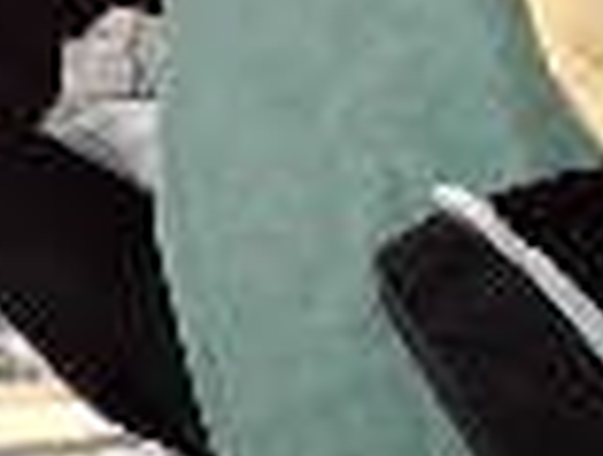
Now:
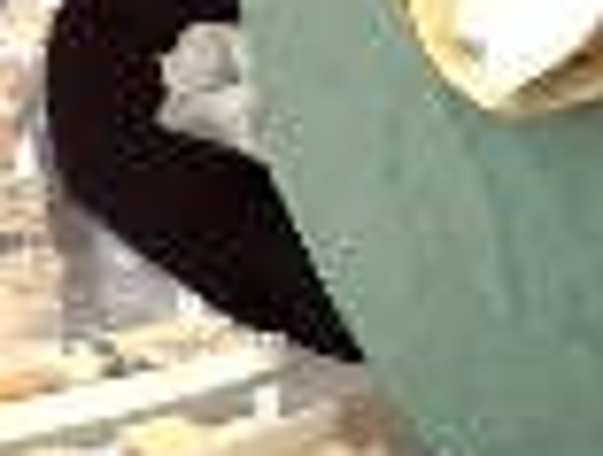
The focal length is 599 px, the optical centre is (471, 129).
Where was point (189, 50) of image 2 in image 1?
[100, 40]
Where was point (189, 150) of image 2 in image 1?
[76, 174]
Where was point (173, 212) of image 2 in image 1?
[41, 254]
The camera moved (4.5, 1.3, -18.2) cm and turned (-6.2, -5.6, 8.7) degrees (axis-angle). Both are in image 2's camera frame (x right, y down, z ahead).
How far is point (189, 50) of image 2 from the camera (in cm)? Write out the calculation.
Match in image 1: (100, 40)
Lens distortion: too large to triangulate
Estimated depth ~ 71.7 cm
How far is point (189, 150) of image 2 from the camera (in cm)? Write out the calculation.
Match in image 1: (76, 174)
Lens distortion: too large to triangulate
Estimated depth ~ 71.8 cm
